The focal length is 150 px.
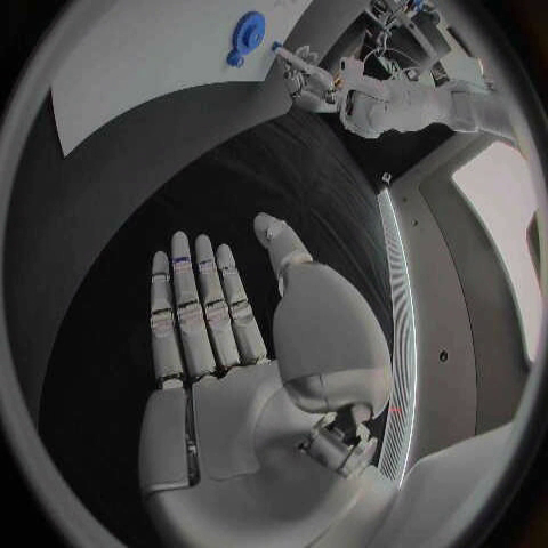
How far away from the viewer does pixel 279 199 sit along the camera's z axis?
2.742ft

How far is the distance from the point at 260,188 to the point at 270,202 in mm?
80

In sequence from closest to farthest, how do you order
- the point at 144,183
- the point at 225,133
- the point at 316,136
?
the point at 144,183
the point at 225,133
the point at 316,136

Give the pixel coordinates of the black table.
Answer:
(111, 282)

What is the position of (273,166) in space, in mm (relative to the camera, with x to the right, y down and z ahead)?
(26, -560, 905)

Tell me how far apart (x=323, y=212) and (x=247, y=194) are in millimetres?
608

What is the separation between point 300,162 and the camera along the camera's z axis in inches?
43.61

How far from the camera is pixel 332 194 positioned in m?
1.245

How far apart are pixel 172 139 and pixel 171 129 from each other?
0.019m

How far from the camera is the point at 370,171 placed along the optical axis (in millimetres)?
2224

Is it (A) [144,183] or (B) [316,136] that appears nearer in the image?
(A) [144,183]

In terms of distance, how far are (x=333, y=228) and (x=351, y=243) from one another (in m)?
0.223

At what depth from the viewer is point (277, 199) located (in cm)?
83.0

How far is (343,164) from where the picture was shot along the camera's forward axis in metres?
1.729

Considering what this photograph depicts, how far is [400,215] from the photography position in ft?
6.317

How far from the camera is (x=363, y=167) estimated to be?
223.2cm

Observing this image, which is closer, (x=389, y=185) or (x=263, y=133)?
(x=263, y=133)

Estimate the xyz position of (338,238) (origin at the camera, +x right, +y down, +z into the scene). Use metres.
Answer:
(0.511, -0.215, 1.063)
